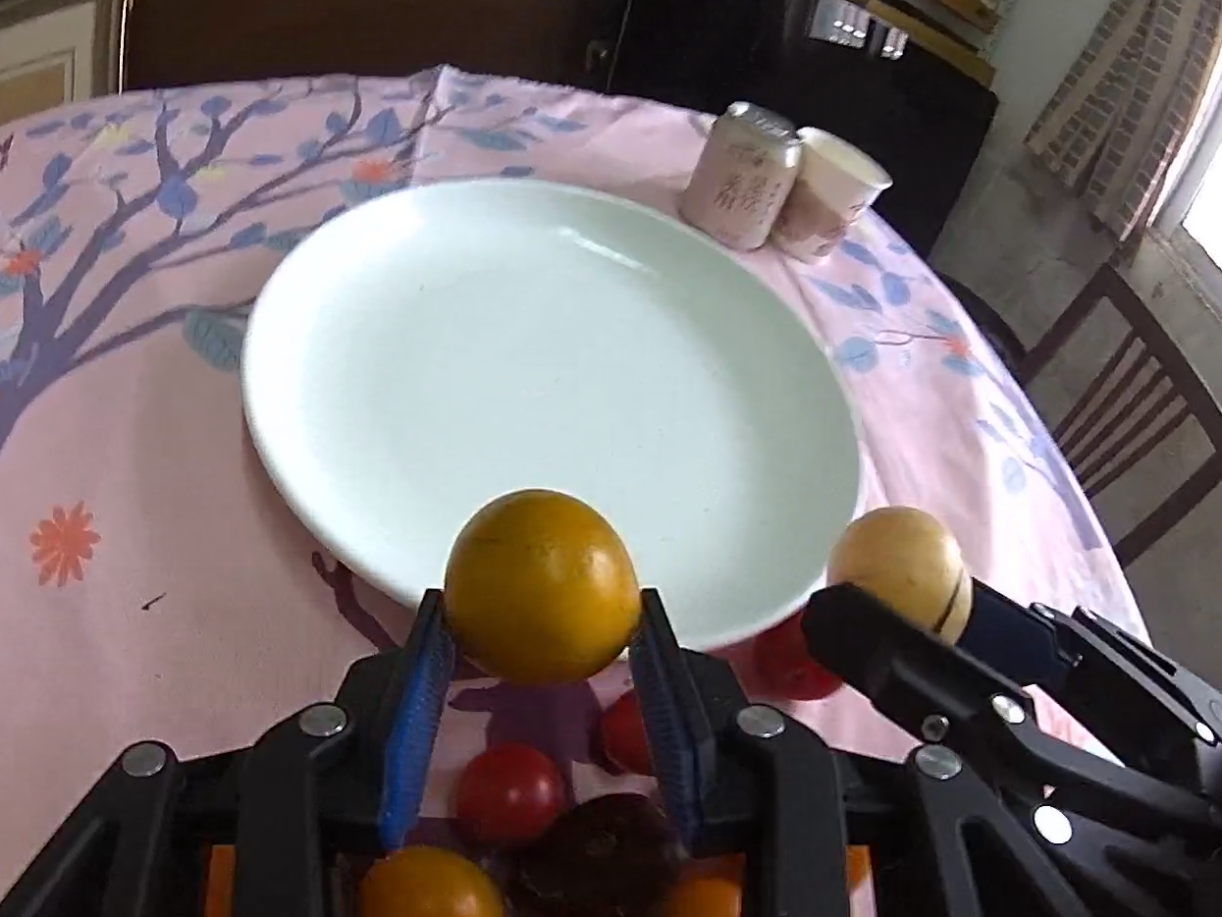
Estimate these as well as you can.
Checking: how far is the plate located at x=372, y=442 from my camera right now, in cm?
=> It's 21.5 centimeters away.
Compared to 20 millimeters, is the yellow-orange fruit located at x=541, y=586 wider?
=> yes
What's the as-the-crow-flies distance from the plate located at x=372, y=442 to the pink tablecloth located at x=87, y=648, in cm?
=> Somewhere around 12.8 centimeters.
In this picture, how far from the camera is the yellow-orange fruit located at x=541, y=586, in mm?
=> It's roughly 100 millimeters from the lens.
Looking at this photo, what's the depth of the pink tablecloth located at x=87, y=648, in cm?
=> The pink tablecloth located at x=87, y=648 sits about 14.9 centimeters away.
